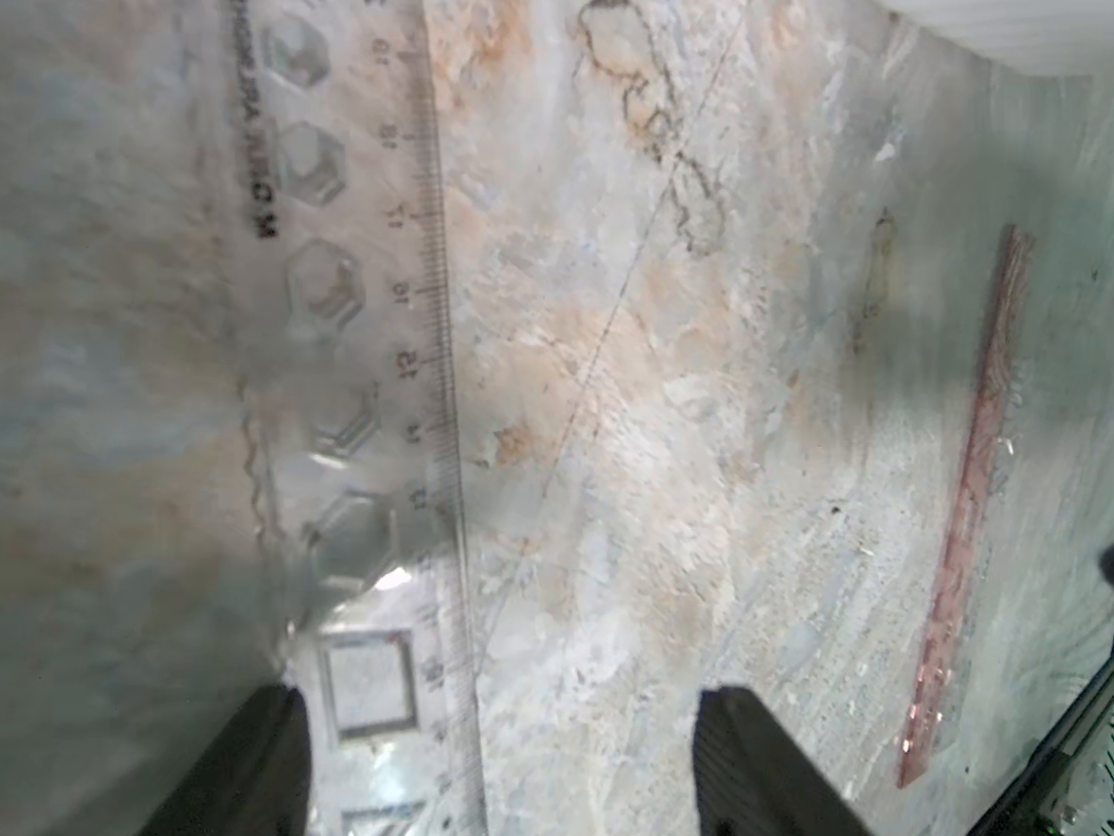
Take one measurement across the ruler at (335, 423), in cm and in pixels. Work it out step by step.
True size ≈ 3.1 cm
Edges: (248, 434), (455, 409)
Apparent size = √((455 - 248)² + (434 - 409)²) = 209 px
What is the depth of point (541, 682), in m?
0.132
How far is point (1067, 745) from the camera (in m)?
0.480
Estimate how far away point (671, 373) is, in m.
0.144
